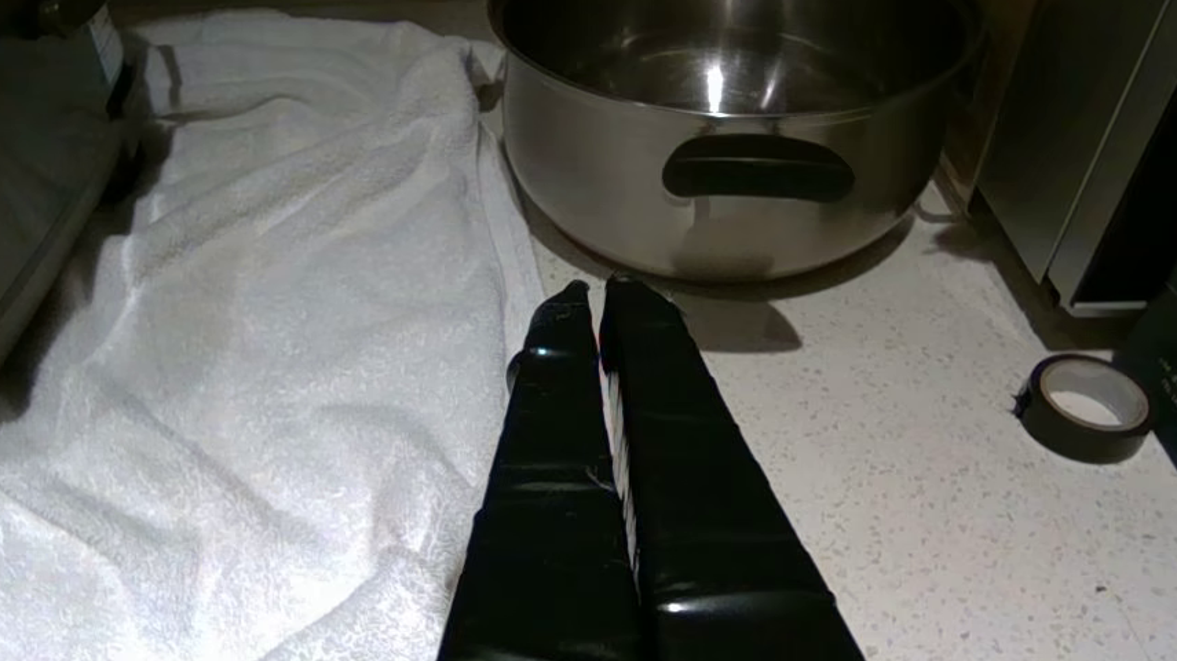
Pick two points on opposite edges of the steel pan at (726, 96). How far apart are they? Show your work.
Real span ≈ 21.0 cm
Edges: (503, 96), (946, 96)
Span in the image = 946 − 503 = 443 px
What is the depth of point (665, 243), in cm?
43.7
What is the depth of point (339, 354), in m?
0.437
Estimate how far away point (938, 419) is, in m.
0.407
